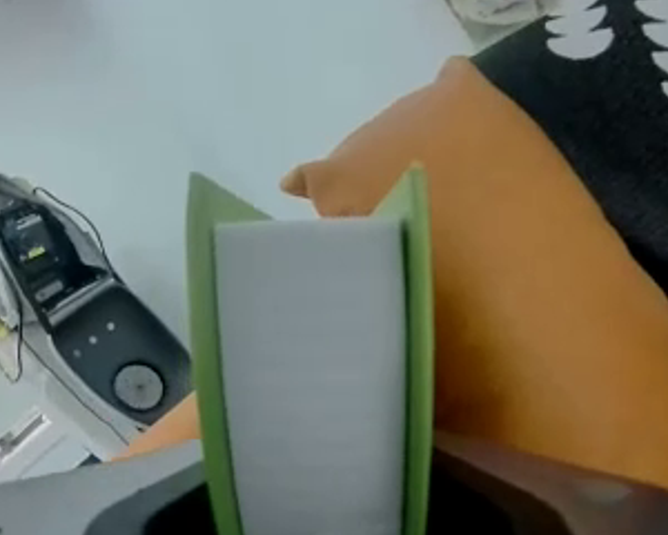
What depth would a depth sensor at the camera report for the point at 613,192 in millimetres?
170 mm
distance camera the point at 368,406
Give it in millimetres.
64 mm
I'm trying to tell which is farther from the camera, the point at 308,157 or the point at 386,339.
The point at 308,157
what is distance of the point at 513,96 to the camera
Give it in millimetres.
208 mm
Identify the one closer to the camera: the point at 59,157 or the point at 377,7.
The point at 377,7
